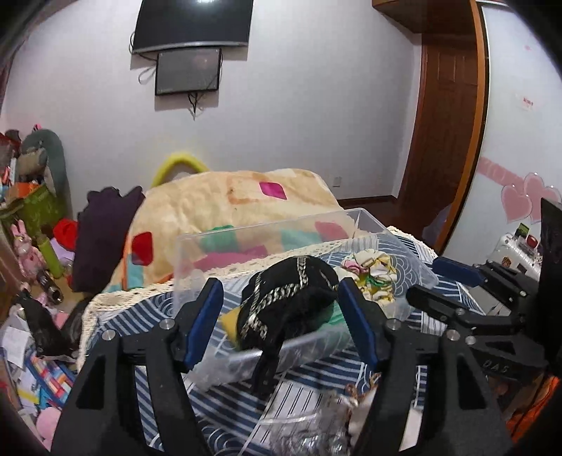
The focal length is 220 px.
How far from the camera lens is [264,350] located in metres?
0.13

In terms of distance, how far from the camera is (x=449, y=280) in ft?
0.83

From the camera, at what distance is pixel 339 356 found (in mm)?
192

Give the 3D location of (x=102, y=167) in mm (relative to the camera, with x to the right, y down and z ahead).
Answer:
(-1209, -406, 1045)

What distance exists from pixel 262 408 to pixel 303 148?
1.65 metres

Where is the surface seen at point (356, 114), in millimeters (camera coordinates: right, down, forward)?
(639, -955, 1581)

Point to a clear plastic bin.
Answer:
[267,232]

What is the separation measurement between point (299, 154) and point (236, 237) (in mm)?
1470

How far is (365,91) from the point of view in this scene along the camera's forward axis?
4.858 ft

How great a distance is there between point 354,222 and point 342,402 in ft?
0.80

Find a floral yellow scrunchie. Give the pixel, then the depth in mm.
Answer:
(372,270), 225 mm

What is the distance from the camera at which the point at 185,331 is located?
0.241 feet

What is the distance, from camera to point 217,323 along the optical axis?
0.22 m

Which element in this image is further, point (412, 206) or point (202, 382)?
point (412, 206)

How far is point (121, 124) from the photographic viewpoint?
0.97 m

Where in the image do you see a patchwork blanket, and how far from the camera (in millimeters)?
[225, 196], 646 millimeters

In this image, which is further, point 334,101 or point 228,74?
point 334,101

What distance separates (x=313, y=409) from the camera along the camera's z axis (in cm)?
14.5

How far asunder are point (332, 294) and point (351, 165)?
6.202 feet

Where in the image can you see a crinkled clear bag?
(309, 431)

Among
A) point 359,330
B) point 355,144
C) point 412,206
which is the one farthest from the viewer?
point 412,206
